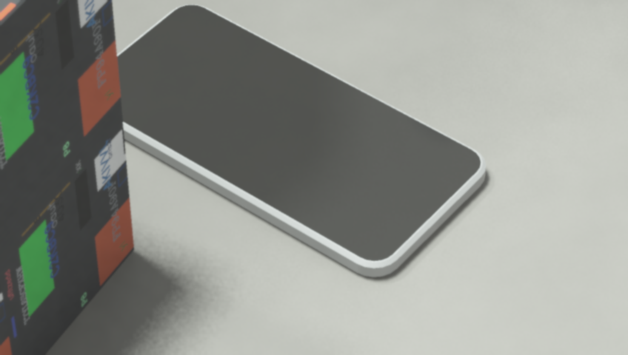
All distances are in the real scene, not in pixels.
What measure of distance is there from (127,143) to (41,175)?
0.426 feet

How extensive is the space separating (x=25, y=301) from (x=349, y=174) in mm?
146

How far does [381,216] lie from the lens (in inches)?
31.98

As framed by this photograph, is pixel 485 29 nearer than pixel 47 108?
No

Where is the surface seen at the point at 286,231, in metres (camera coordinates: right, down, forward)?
(-0.010, 0.020, 0.815)

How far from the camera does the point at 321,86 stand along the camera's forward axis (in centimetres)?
86.2

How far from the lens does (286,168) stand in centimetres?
83.0

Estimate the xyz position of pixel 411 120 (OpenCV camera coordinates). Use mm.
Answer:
(38, -22, 848)

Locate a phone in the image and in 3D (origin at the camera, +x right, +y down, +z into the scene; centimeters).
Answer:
(291, 140), at (-0.9, -1.4, 84.0)

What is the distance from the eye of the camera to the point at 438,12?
2.968 ft

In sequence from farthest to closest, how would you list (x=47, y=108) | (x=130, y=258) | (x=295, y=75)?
(x=295, y=75) > (x=130, y=258) > (x=47, y=108)

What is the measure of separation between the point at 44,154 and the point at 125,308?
0.308ft

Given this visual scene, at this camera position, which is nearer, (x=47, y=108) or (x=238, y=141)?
(x=47, y=108)

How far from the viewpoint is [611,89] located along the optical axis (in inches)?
34.35

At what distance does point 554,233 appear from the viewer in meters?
0.817

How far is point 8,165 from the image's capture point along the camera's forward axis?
0.699 m

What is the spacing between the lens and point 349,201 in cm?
81.8
